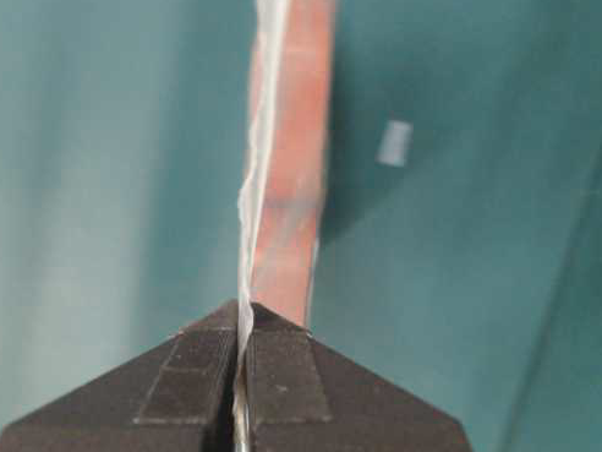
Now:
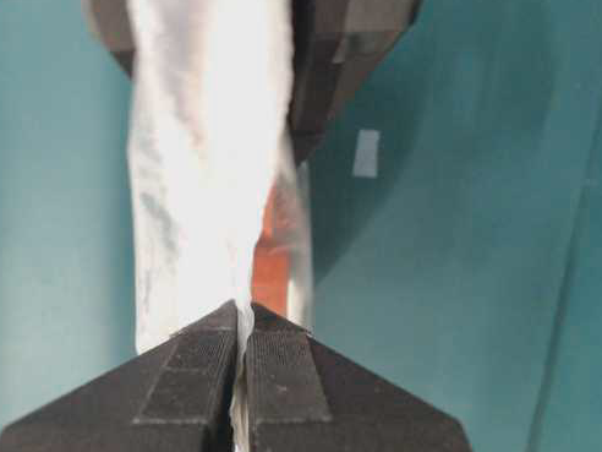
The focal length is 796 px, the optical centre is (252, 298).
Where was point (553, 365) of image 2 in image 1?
[540, 356]
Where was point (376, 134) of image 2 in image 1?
[405, 125]
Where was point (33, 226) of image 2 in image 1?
[85, 174]
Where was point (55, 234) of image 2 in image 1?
[104, 184]
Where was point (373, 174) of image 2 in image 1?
[399, 163]
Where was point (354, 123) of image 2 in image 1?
[384, 115]
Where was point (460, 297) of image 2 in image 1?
[463, 283]
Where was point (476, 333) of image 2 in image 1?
[473, 319]
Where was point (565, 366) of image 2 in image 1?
[551, 359]
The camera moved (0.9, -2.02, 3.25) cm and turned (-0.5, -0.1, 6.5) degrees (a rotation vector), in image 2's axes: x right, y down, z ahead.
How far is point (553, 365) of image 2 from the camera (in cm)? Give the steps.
In image 1: (540, 356)
Lens distortion: small
With the camera's turn undone = (540, 356) rotated by (0.5, 0.1, -6.5) degrees = (546, 316)
Disparity in y = 316 - 365 = -49 px
Pixels from centre = 316 - 298 = 18 px
Depth = (focal length · move down - pixels from centre · move ahead) / disparity = (796 · (-2.02) - 18 · 3.25) / (-49) = (-1607.92 - 58.5) / (-49) = -1666.42 / (-49) = 34.0 cm
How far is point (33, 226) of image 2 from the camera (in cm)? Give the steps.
In image 1: (85, 174)
Lens distortion: small
With the camera's turn undone = (85, 174) rotated by (0.5, 0.1, -6.5) degrees = (73, 187)
Disparity in x = 73 - 33 = 40 px
Pixels from centre = 73 - 252 = -179 px
Depth = (focal length · move right - pixels from centre · move ahead) / disparity = (796 · 0.9 - (-179) · 3.25) / 40 = (716.4 - (-581.75)) / 40 = 1298.15 / 40 = 32.5 cm
